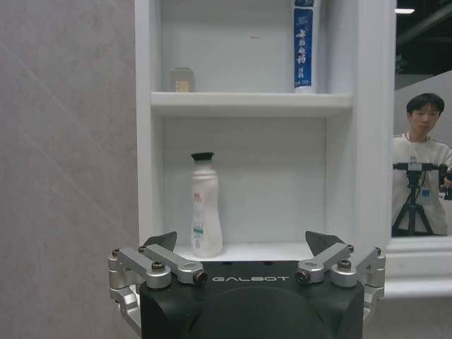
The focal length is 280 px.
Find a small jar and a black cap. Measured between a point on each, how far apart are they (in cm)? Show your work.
Small jar: pixel (182, 79), depth: about 37.7 cm
Black cap: pixel (203, 157), depth: about 37.9 cm
Difference across the image: about 11.0 cm
Depth difference = 37.9 - 37.7 = 0.2 cm
Distance = sqrt(difference across the image^2 + depth difference^2) = sqrt(11.0^2 + 0.2^2) = 11.0 cm
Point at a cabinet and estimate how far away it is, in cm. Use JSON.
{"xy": [247, 104], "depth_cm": 34.9}
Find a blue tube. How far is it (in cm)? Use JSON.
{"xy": [304, 46], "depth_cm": 41.0}
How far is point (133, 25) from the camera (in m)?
0.425
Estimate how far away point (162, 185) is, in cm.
42.7
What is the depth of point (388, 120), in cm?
34.1
